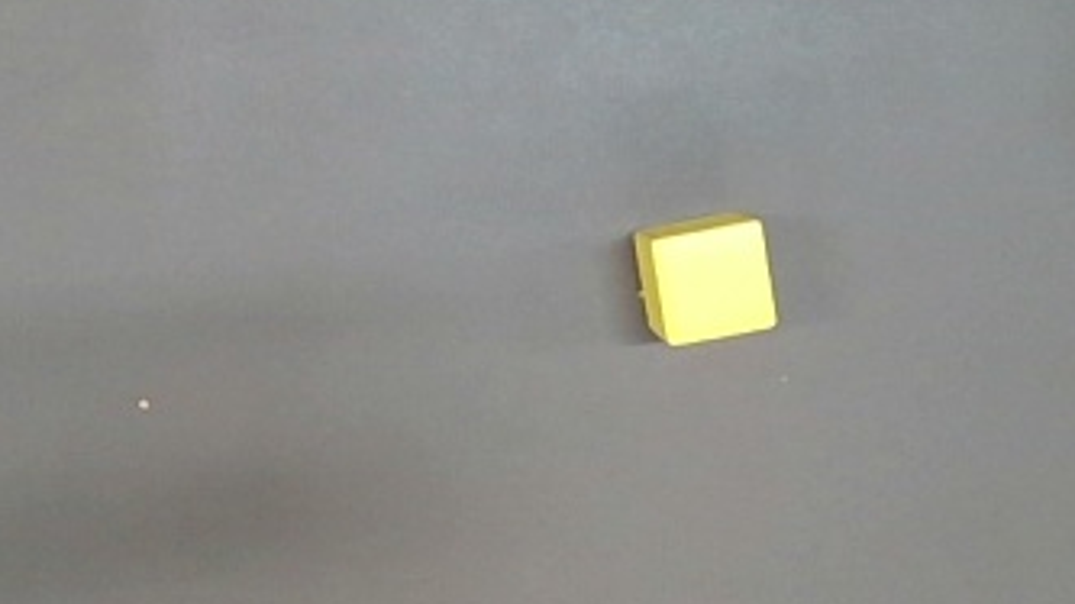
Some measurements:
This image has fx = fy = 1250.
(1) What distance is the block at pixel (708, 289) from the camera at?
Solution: About 54.5 cm
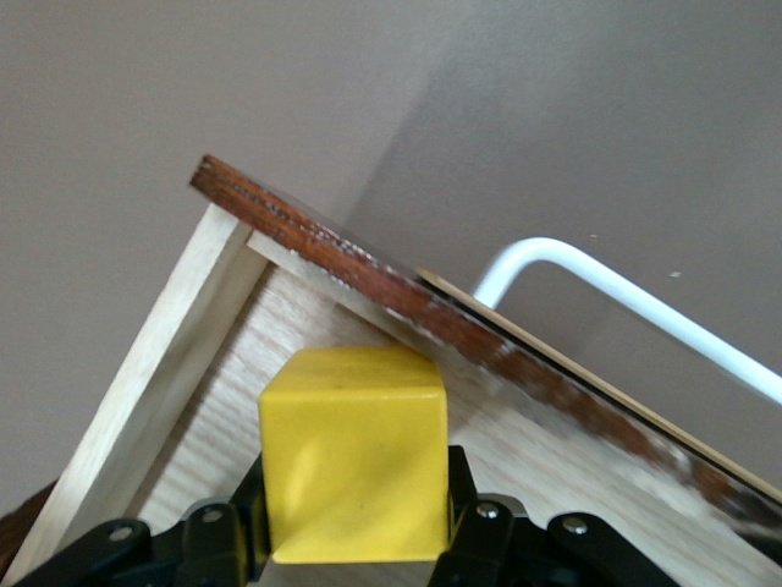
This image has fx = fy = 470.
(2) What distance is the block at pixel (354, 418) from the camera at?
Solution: About 12.4 cm
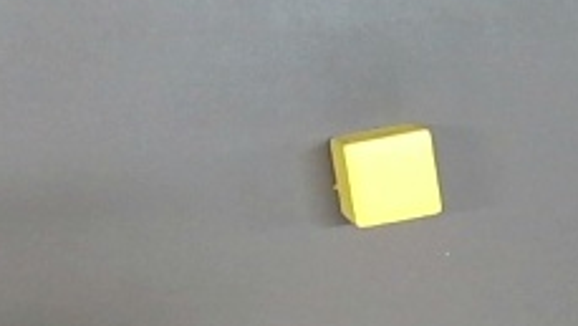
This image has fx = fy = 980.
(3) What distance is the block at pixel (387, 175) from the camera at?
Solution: About 54.4 cm
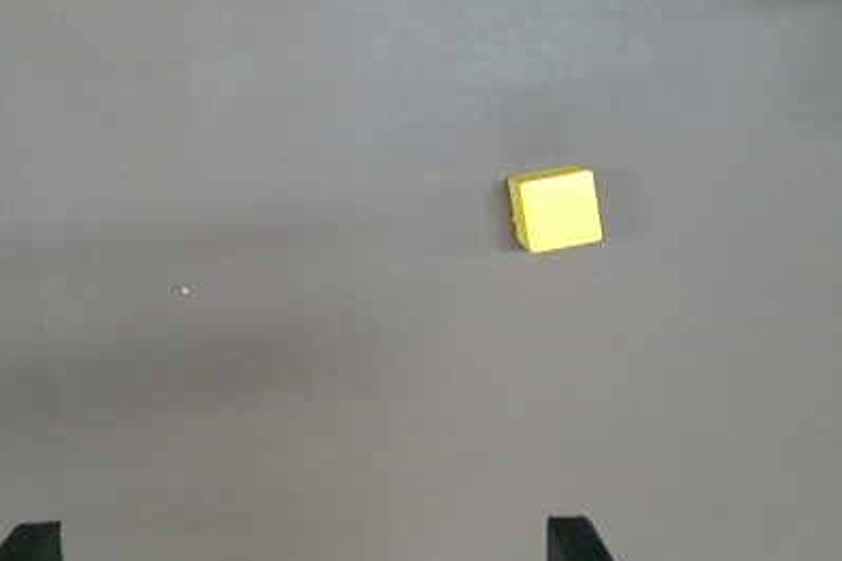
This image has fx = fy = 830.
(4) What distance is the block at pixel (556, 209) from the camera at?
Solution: About 54.4 cm
